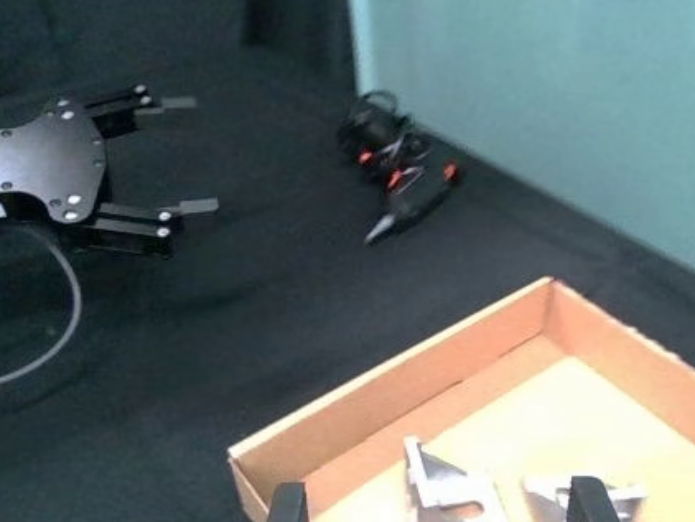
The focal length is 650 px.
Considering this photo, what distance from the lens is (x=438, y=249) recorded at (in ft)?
1.503

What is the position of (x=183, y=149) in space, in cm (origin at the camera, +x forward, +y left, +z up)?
(58.9, 14.5, 10.0)

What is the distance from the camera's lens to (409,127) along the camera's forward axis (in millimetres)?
519

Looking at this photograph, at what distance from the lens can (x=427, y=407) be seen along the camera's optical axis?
341 millimetres

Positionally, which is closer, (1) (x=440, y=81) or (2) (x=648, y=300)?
(2) (x=648, y=300)

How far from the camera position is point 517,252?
0.450m

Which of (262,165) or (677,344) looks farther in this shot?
(262,165)

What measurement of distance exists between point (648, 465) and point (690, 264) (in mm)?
498

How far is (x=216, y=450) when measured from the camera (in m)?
0.325

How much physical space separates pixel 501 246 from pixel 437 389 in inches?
5.98

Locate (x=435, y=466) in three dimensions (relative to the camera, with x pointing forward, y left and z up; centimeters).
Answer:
(29.0, -4.0, -9.4)

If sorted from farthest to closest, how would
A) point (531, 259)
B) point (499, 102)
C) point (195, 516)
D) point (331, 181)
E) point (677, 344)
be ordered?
point (499, 102), point (331, 181), point (531, 259), point (677, 344), point (195, 516)

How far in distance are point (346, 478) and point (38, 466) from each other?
15.0cm

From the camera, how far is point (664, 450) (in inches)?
12.35

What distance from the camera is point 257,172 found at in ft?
1.807

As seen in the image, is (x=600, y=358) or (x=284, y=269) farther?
(x=284, y=269)

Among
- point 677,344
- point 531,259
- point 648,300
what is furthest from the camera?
point 531,259

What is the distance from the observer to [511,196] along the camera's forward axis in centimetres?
50.7

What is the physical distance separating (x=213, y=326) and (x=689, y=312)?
295mm

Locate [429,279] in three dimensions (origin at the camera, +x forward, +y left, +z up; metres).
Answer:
(0.432, -0.055, -0.012)

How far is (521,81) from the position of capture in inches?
33.20

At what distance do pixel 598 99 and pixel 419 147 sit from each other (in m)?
0.368

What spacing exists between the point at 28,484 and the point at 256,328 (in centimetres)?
14.4
